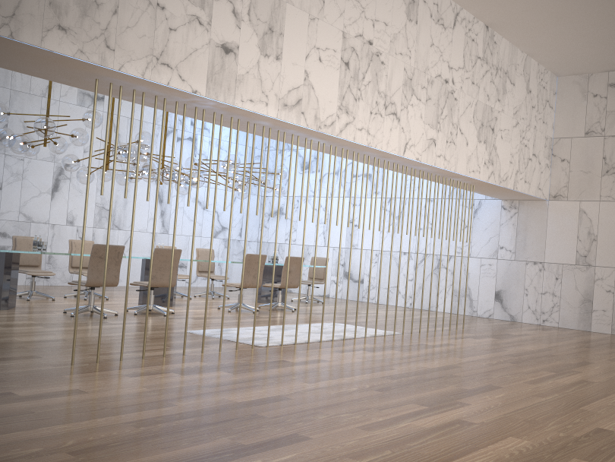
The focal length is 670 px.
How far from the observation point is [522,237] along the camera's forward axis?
1358cm

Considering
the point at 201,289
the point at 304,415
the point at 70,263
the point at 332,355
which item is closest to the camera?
the point at 304,415

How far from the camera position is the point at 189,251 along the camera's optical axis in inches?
656

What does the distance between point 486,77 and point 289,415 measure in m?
8.00

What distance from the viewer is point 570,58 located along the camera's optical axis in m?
12.1

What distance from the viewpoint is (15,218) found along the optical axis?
13350 mm

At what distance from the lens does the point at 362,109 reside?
8361mm

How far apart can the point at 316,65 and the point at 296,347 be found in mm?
3228

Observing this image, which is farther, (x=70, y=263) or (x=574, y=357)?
(x=70, y=263)

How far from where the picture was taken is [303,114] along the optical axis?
24.7 feet

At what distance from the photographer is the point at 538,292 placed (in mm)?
13285

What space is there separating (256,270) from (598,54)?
715 centimetres

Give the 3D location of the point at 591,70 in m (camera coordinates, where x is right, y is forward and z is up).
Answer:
(5.46, 12.73, 3.09)

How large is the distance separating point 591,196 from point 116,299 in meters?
9.06

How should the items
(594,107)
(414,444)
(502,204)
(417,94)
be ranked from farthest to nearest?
(502,204), (594,107), (417,94), (414,444)

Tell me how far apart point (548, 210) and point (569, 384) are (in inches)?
290

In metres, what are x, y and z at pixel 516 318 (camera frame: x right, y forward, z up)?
(4.27, 13.54, -1.79)

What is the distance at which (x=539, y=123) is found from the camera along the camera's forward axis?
12.8 m

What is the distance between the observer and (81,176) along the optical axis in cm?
1109

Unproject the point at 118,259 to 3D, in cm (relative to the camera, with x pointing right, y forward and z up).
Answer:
(-261, 945, -40)

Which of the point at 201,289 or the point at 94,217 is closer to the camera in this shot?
the point at 94,217

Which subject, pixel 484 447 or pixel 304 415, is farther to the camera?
pixel 304 415

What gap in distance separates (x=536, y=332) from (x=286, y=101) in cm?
686
